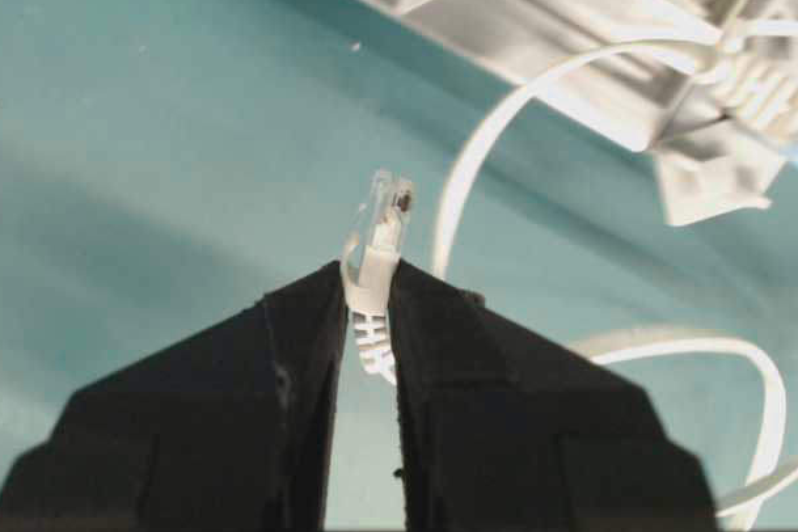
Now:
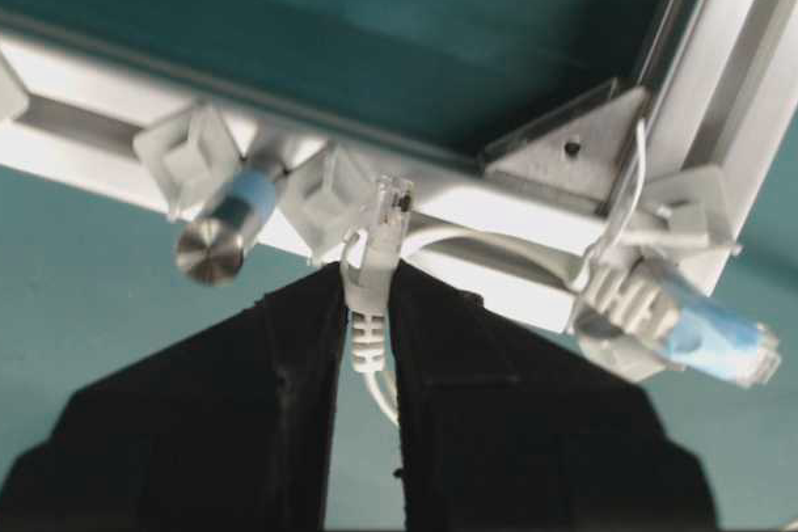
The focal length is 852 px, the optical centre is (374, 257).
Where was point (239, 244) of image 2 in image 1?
out of view
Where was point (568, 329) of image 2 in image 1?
[649, 149]
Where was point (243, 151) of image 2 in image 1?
out of view
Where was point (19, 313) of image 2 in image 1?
[6, 50]
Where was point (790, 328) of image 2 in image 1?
out of view
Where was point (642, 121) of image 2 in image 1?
out of view
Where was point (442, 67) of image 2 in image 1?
out of view
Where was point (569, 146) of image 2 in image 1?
out of view
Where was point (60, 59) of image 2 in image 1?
out of view
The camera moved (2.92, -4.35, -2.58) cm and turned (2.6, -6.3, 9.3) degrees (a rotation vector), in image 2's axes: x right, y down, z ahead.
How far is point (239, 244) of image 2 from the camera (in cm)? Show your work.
Same point in image 1: out of view, so can't triangulate
Depth by eye ≈ 14.6 cm
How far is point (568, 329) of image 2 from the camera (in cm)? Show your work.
Same point in image 1: (649, 149)
Lens distortion: small
Without the rotation = (649, 149) rotated by (-2.6, 6.3, -9.3) degrees = (735, 132)
Parallax in y = 132 - 329 = -197 px
Pixels from centre = 132 - 257 = -125 px
Depth = (focal length · move down - pixels from centre · move ahead) / parallax = (852 · (-4.35) - (-125) · (-2.58)) / (-197) = (-3706.2 - 322.5) / (-197) = -4028.7 / (-197) = 20.5 cm
